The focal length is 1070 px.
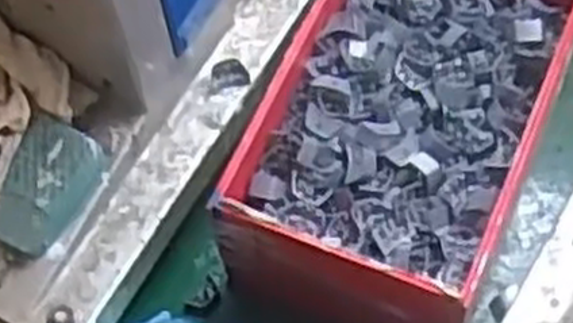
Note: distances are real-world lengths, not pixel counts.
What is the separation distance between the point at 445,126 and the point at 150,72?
283 mm

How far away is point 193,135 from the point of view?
101.0cm

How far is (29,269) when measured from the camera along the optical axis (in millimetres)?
952

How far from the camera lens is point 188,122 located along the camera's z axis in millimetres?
1015

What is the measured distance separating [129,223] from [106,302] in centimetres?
7.4

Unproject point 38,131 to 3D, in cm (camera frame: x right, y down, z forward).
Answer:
(-21.7, -2.6, 94.0)

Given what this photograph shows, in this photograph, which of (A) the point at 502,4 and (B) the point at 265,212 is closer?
(B) the point at 265,212

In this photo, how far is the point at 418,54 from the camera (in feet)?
3.306

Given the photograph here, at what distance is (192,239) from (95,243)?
110 millimetres

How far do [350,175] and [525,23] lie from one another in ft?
0.739

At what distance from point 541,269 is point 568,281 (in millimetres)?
26

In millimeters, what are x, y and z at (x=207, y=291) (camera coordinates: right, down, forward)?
(-77, 126, 1029)

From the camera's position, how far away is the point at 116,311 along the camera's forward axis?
0.980m

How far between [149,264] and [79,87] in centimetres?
17.4

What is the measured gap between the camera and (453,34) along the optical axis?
1020 mm

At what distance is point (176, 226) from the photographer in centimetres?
100.3

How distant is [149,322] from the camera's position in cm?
98.8

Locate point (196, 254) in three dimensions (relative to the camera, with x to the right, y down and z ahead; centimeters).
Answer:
(-8.7, 9.1, 103.5)

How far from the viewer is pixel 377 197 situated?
0.953 metres
